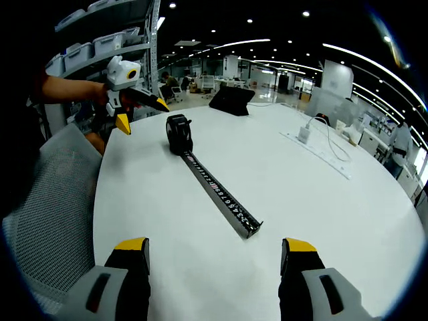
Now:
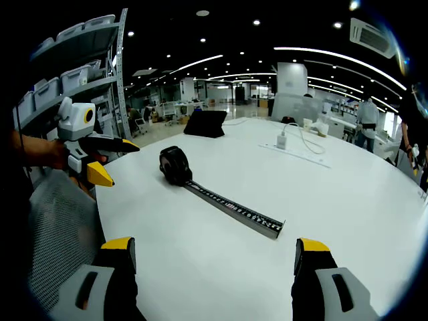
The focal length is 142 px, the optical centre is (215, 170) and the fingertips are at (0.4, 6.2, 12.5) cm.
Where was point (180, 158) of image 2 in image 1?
[181, 127]
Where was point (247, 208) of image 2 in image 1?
[230, 193]
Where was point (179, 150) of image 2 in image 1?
[184, 119]
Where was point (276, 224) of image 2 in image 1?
[252, 222]
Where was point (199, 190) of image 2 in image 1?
[193, 162]
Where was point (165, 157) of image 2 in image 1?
[169, 123]
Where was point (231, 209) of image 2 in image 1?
[213, 190]
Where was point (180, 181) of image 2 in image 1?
[178, 150]
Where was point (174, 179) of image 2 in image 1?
[174, 147]
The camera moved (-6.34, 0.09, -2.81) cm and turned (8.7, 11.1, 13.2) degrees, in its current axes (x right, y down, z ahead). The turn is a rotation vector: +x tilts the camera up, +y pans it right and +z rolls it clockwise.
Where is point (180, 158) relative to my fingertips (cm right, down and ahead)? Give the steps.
Match in image 1: (181, 127)
Lens distortion: small
Without the rotation = (181, 127) rotated by (-8.7, -11.1, -13.2) degrees = (145, 160)
Parallax in x = 145 - 180 = -35 px
Pixels from centre = 145 - 215 = -70 px
Depth = (focal length × move right - pixels from centre × move ahead) / parallax = (142 × (-6.34) - (-70) × (-2.81)) / (-35) = (-900.28 - 196.7) / (-35) = -1096.98 / (-35) = 31.3 cm
Right of the camera ≈ -8.1 cm
Down from the camera ≈ -2.7 cm
From the fingertips = (right, down, depth) - fingertips = (-8.1, -2.7, 31.3) - (0.4, 6.2, 12.5) = (-8.5, -8.9, 18.8) cm
Would the fingertips close on that exact spot? no
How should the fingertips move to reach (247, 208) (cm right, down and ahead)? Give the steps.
Match in image 1: (230, 193)
Lens distortion: small
Without the rotation = (230, 193) rotated by (-8.7, -11.1, -13.2) degrees = (210, 215)
Parallax in x = 210 - 247 = -37 px
Pixels from centre = 210 - 215 = -5 px
Depth = (focal length × move right - pixels from centre × move ahead) / parallax = (142 × (-6.34) - (-5) × (-2.81)) / (-37) = (-900.28 - 14.05) / (-37) = -914.33 / (-37) = 24.7 cm
Right of the camera ≈ 5.8 cm
Down from the camera ≈ 6.9 cm
From the fingertips = (right, down, depth) - fingertips = (5.8, 6.9, 24.7) - (0.4, 6.2, 12.5) = (5.4, 0.7, 12.2) cm
Would the fingertips close on that exact spot? no
